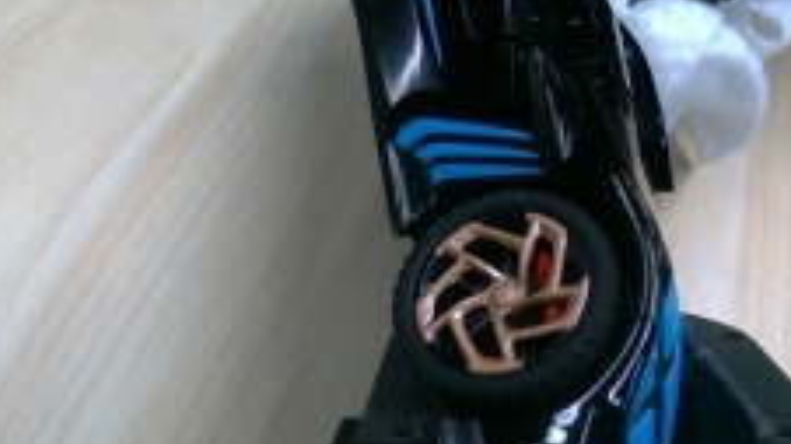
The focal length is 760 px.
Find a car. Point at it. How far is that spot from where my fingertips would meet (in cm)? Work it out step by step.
Where the fingertips would meet: at (561, 376), depth ≈ 11.4 cm
Car: at (519, 134), depth ≈ 9.5 cm
Forward = object depth - fingertip depth = 9.5 - 11.4 = -1.9 cm
Right of the fingertips ≈ -0.7 cm
Down from the fingertips ≈ -3.1 cm
Straight-line distance = √(forward² + right² + down²) = √((-1.9)² + (-0.7)² + (-3.1)²) = 3.7 cm
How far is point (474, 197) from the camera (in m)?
0.09
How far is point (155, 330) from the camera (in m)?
0.13
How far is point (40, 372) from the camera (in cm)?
11.8
